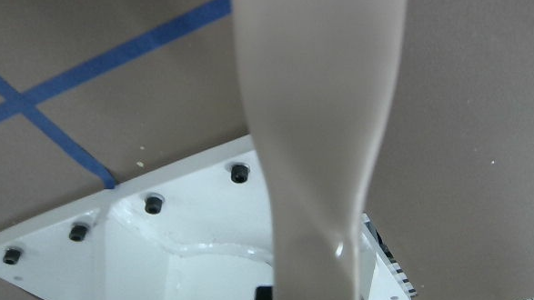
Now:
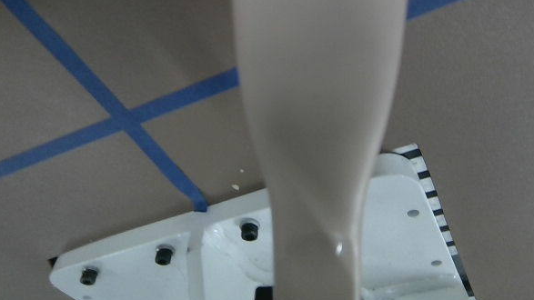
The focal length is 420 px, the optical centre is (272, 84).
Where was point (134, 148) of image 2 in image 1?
[34, 130]
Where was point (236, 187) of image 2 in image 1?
[141, 164]
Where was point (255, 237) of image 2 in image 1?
[158, 210]
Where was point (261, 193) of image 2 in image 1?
[166, 168]
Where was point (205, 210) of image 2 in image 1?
[114, 187]
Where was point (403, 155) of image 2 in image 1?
hidden
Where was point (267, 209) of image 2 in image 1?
[171, 183]
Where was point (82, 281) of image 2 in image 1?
[5, 261]
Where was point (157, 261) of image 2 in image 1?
[71, 238]
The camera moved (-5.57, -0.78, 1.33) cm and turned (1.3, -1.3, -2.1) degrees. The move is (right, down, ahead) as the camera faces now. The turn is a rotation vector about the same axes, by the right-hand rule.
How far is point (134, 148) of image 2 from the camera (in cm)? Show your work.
Same point in image 1: (34, 130)
Lens distortion: small
Without the rotation = (34, 130) rotated by (-1.3, 1.3, 2.1) degrees = (44, 131)
Shift in x = 44 - 134 = -90 px
Pixels from centre = 44 - 272 = -228 px
Depth = (focal length × move right - pixels from centre × move ahead) / shift = (420 × (-5.57) - (-228) × 1.33) / (-90) = (-2339.4 - (-303.24)) / (-90) = -2036.16 / (-90) = 22.6 cm
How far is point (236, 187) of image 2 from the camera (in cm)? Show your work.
Same point in image 1: (141, 164)
Lens distortion: small
Without the rotation = (141, 164) rotated by (-1.3, 1.3, 2.1) degrees = (148, 169)
Shift in x = 148 - 236 = -88 px
Pixels from centre = 148 - 272 = -124 px
Depth = (focal length × move right - pixels from centre × move ahead) / shift = (420 × (-5.57) - (-124) × 1.33) / (-88) = (-2339.4 - (-164.92)) / (-88) = -2174.48 / (-88) = 24.7 cm
